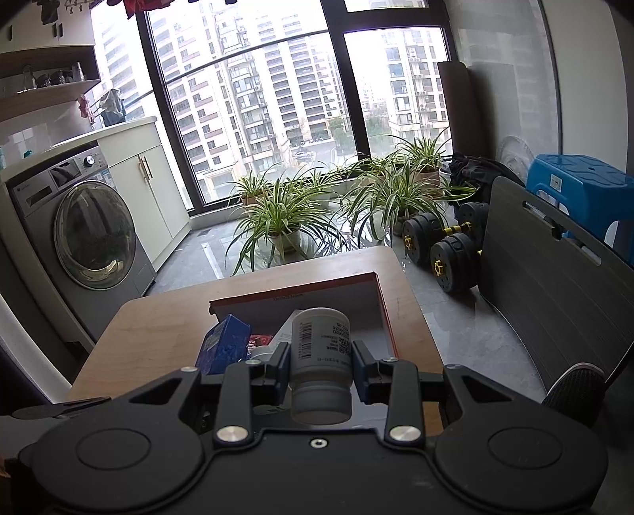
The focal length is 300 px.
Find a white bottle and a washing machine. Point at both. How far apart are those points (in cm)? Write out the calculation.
White bottle: pixel (320, 347), depth ≈ 12.2 cm
Washing machine: pixel (73, 215), depth ≈ 88.3 cm
Gap in the image plane ≈ 104.9 cm
Depth gap = 88.3 - 12.2 = 76.1 cm
Straight-line distance = √(gap in the image plane² + depth gap²) = √(104.9² + 76.1²) = 129.6 cm
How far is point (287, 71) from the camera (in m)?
1.493
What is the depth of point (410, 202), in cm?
114.4
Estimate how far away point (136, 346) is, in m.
0.426
